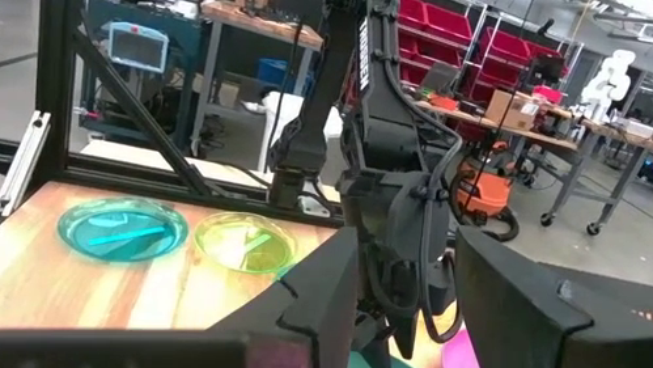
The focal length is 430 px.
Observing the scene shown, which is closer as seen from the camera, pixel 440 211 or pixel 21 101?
pixel 440 211

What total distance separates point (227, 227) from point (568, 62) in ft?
17.937

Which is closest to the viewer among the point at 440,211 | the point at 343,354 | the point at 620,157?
the point at 343,354

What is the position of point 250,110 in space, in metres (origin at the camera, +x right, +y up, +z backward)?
(-0.532, 0.524, -3.072)

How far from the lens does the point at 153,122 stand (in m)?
0.669

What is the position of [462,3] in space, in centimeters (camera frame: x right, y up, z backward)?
(145.1, 192.4, -435.1)

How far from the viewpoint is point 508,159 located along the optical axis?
124.97 inches

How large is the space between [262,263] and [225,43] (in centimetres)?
231.2

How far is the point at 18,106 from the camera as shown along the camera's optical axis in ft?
9.251

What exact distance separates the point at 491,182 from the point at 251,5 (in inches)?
82.58

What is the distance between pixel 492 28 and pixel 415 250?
4.713 m

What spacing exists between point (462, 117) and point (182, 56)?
6.270 feet

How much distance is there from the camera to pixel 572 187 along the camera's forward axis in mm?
3352

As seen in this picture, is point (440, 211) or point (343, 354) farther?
point (440, 211)

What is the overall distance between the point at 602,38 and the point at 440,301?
598.3cm

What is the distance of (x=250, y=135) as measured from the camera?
3.444m

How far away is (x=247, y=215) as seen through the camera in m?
0.723

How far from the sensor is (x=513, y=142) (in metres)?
3.357

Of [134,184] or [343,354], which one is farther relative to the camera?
[134,184]

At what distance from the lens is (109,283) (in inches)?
20.09

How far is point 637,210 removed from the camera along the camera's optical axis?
15.185 ft

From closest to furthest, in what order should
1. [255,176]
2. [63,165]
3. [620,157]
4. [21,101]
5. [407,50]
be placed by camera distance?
1. [63,165]
2. [255,176]
3. [21,101]
4. [407,50]
5. [620,157]

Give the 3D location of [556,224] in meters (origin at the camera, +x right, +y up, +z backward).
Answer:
(2.024, -0.358, -3.576)
